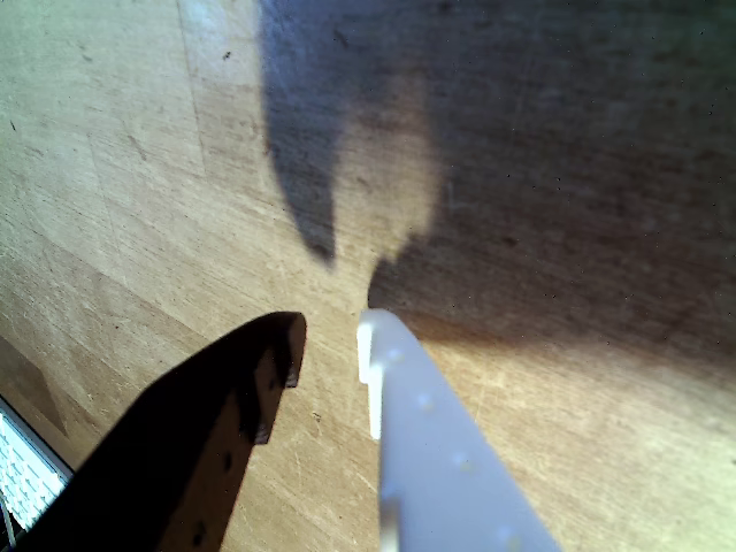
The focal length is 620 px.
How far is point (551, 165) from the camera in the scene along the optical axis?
0.085m

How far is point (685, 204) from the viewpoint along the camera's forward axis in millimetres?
76

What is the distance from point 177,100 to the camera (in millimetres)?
133

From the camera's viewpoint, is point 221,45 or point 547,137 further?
point 221,45

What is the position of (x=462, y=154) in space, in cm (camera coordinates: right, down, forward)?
(1.5, -1.6, 9.3)

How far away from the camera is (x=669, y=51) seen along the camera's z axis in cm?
6.9

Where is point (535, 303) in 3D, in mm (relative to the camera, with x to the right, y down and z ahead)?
(27, 7, 98)

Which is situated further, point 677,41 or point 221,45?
point 221,45

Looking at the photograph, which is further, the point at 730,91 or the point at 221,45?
the point at 221,45

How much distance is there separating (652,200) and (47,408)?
37.3 cm

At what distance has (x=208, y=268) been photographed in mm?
159

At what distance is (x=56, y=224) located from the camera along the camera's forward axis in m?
0.213

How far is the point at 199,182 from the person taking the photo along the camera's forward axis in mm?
143

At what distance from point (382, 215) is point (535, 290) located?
0.030 metres

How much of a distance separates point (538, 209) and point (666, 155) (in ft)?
0.064

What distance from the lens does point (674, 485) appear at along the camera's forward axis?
0.320ft

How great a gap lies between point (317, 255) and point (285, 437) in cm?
7.3

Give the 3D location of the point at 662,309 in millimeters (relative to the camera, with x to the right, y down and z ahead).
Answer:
(41, 7, 85)

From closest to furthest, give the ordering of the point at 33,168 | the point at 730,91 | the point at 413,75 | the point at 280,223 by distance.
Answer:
the point at 730,91 < the point at 413,75 < the point at 280,223 < the point at 33,168

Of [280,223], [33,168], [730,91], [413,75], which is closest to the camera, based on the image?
[730,91]

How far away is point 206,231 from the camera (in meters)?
0.151

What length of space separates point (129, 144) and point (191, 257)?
1.29 inches

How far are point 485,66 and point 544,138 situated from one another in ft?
0.042
